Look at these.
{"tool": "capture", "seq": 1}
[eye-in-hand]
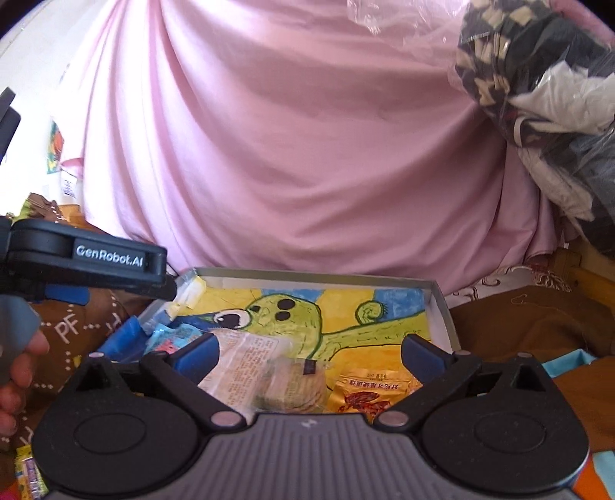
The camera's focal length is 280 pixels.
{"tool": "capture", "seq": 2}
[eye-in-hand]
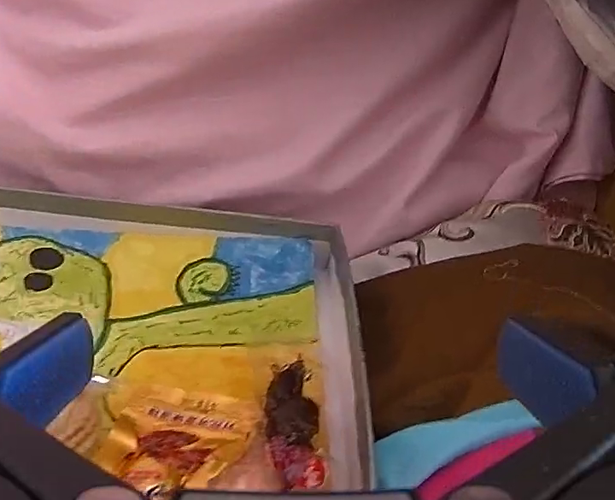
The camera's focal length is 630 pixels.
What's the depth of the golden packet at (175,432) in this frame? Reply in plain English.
It's about 0.263 metres away.
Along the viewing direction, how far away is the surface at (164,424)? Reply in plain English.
I'd say 0.266 metres.
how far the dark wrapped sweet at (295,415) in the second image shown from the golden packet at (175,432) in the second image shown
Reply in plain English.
Approximately 0.057 metres.
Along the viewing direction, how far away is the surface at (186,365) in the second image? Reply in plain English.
Maybe 0.340 metres.
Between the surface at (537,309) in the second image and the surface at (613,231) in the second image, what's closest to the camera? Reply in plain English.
Closer: the surface at (537,309) in the second image
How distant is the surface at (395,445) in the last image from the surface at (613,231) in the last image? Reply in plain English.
approx 0.239 metres
